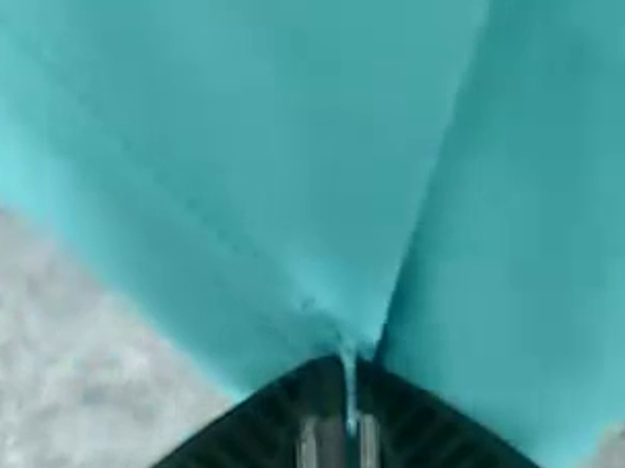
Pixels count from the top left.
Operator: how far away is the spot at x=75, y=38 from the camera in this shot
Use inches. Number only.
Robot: 4.1
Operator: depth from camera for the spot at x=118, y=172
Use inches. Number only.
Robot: 4.4
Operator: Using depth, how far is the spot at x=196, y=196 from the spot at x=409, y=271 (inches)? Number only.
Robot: 1.1
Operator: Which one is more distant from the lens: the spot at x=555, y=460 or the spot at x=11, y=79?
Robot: spot at x=555, y=460
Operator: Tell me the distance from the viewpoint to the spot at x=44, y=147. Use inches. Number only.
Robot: 4.3
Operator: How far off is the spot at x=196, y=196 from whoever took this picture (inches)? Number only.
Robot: 4.5
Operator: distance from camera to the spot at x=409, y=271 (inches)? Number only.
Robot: 4.6
